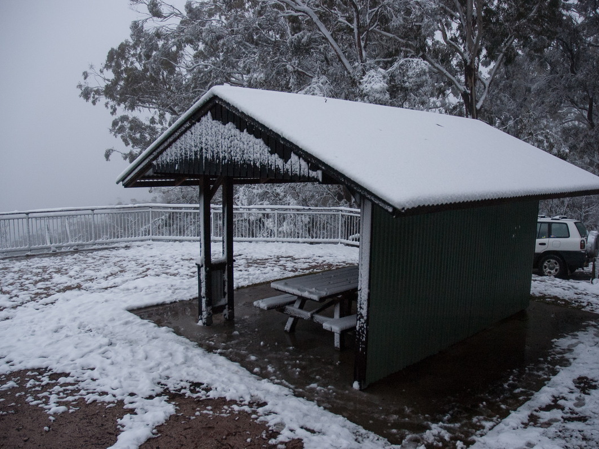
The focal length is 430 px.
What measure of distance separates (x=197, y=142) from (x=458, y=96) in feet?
73.7

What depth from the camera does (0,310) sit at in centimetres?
749

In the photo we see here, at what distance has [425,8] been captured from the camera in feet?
58.9

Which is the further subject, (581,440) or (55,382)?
(55,382)

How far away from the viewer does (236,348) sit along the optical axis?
5925 mm

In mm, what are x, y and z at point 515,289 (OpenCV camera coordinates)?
(3753, 1131, 7492)

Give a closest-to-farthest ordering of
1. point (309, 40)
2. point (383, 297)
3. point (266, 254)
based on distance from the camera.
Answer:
point (383, 297) < point (266, 254) < point (309, 40)

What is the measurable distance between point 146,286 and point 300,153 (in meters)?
5.87

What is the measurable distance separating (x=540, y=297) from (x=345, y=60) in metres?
13.6

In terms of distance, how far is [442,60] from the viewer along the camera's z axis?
20934mm

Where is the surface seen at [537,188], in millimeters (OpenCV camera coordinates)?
(3343, -501, 6038)

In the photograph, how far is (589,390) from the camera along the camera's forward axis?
484 cm

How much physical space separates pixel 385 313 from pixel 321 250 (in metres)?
8.56

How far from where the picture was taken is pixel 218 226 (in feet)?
50.5

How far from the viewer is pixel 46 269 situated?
34.9 feet

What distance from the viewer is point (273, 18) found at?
1990cm

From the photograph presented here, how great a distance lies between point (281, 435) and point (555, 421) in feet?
8.80

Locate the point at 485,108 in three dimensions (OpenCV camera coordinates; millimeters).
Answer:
(9198, -5716, 21332)

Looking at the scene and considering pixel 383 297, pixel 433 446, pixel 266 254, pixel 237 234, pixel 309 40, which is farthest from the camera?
pixel 309 40

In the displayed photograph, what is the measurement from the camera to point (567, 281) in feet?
33.3

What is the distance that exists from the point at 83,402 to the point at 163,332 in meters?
1.90

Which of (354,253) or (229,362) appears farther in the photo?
(354,253)
